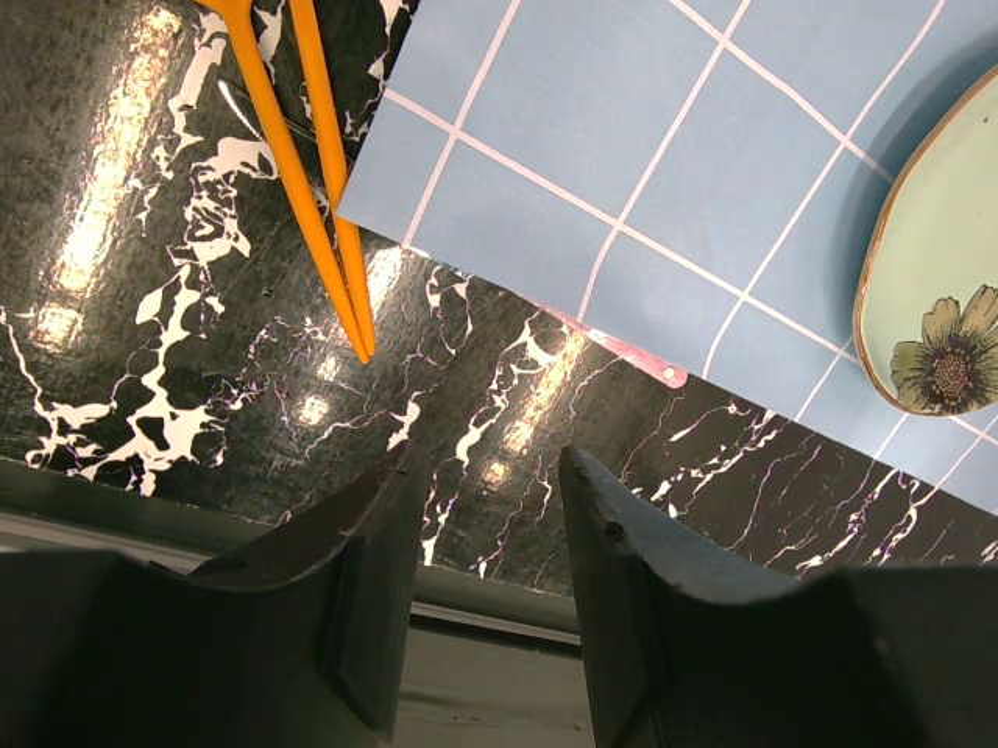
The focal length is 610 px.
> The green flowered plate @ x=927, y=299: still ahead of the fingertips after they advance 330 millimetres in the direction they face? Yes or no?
No.
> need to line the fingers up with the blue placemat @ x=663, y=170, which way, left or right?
Right.
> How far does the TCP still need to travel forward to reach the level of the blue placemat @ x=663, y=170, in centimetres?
About 15 centimetres.
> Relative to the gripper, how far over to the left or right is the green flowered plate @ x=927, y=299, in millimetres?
233 millimetres to the right.
